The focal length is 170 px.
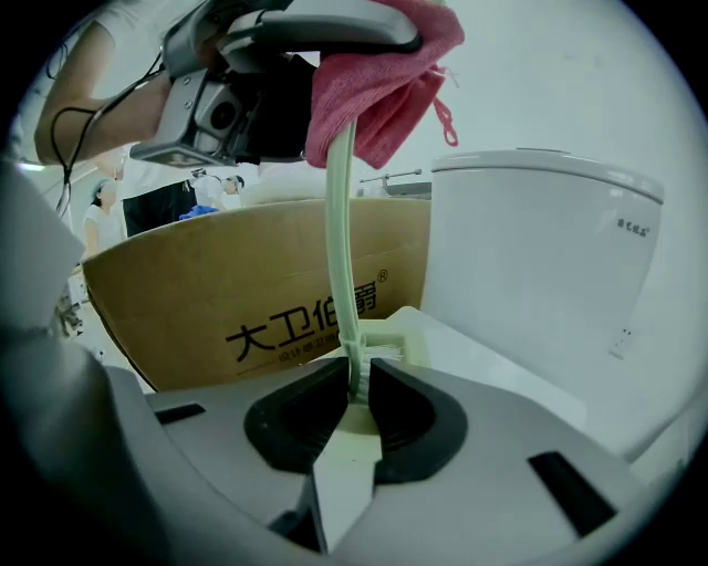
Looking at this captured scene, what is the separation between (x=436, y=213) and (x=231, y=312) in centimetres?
40.9

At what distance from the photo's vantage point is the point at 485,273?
0.226 metres

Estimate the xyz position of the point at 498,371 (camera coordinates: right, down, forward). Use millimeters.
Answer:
(217, 144, 188)

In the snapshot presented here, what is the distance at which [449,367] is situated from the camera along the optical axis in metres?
0.212

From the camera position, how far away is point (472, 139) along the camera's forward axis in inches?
12.38

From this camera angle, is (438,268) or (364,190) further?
(364,190)

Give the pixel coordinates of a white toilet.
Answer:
(541, 243)

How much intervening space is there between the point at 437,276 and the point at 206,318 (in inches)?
17.08

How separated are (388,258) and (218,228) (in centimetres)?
36.4

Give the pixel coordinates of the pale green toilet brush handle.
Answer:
(341, 232)

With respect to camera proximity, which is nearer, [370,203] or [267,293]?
[267,293]

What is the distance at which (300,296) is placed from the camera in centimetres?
31.7

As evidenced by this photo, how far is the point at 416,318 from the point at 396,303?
0.180 meters

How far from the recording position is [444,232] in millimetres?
274

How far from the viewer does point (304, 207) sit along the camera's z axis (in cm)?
27.4

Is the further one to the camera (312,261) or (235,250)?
(312,261)

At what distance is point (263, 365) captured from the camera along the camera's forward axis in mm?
307

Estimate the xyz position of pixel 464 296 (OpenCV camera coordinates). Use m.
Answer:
(0.192, 0.034, 0.266)

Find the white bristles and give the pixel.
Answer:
(391, 349)

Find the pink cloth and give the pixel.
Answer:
(381, 72)

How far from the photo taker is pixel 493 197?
0.610ft
